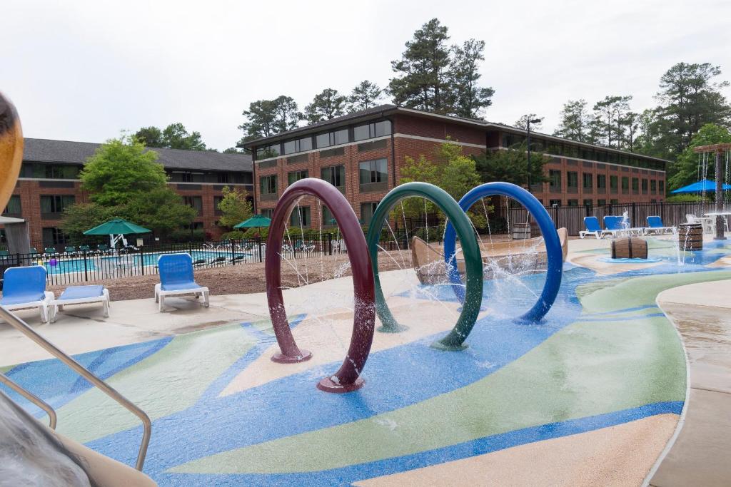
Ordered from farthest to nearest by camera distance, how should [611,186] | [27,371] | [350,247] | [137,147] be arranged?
1. [611,186]
2. [137,147]
3. [27,371]
4. [350,247]

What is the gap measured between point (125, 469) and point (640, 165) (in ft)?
256

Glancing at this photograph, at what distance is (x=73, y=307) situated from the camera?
11.4 metres

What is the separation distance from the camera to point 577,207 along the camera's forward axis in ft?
119

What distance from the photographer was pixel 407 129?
36.4 meters

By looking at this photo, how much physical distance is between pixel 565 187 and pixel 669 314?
47.8 m

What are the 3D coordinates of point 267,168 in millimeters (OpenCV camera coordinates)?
(-9766, -7457, 48531)

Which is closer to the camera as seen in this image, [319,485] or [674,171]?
[319,485]

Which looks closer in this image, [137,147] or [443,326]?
[443,326]

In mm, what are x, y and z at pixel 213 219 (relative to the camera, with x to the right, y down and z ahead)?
(-17507, -2788, 56031)

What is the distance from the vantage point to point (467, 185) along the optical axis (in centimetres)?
3244

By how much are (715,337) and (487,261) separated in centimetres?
827

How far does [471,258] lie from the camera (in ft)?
21.2

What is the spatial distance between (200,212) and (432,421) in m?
55.0

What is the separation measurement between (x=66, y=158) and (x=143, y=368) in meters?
50.8

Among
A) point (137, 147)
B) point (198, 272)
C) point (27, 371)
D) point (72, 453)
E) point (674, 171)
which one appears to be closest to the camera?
point (72, 453)

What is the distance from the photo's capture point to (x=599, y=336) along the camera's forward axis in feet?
24.1

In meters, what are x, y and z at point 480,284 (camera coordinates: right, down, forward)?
(1.56, 0.55, 6.59)

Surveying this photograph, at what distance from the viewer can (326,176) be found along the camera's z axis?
42656 millimetres

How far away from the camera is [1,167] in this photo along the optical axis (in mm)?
1579

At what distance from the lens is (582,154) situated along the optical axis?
183 ft

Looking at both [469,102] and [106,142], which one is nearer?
[106,142]

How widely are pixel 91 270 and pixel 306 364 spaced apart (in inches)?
827
